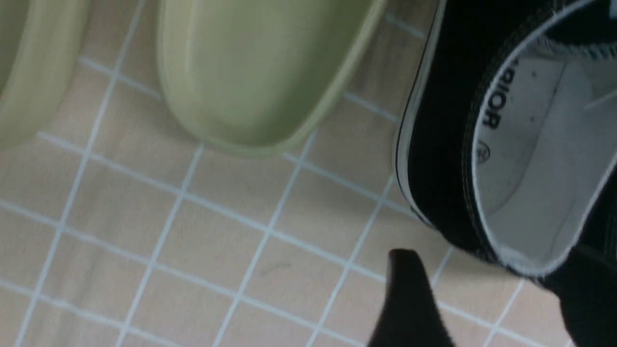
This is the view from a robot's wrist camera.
What's the z-distance of the black sneaker at [525, 159] from the camera, in m? Answer: 0.234 m
Depth to the spot at pixel [289, 80], please. In m, please. Answer: 0.200 m
Using depth, how far is the spot at pixel [464, 297] from the black sneaker at [525, 159], in m? Answer: 0.085 m
What's the camera's distance to the spot at pixel [334, 201], in m? Answer: 0.234 m
